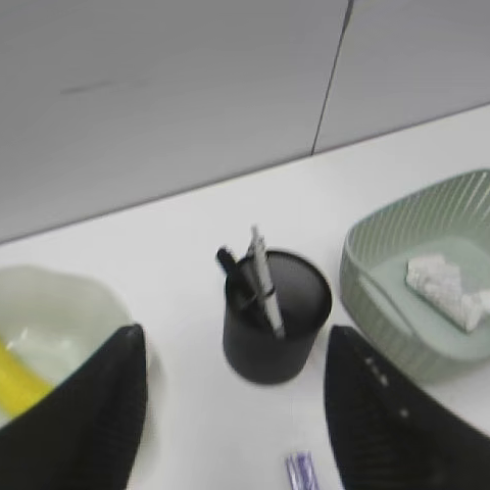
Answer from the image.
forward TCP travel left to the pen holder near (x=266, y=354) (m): 0.209
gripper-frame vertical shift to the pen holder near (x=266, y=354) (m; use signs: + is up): -0.143
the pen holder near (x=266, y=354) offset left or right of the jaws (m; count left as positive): -0.027
